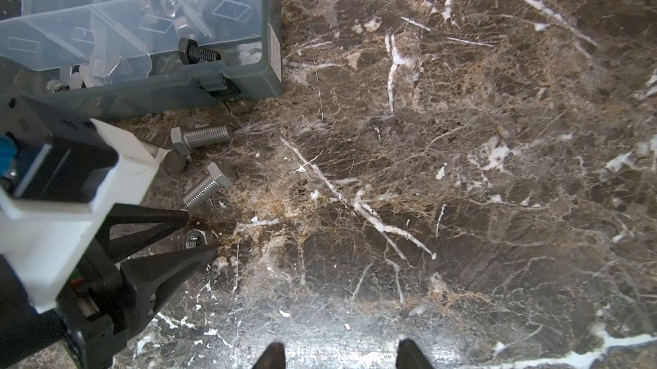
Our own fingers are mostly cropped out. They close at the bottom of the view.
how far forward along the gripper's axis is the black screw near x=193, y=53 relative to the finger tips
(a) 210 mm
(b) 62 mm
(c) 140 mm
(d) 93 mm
a
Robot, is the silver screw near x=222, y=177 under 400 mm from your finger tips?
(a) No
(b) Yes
b
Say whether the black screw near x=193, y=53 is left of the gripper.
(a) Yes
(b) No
a
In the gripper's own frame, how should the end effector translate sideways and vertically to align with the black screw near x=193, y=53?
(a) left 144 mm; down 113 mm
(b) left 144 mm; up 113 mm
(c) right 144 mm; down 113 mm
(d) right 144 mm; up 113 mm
b
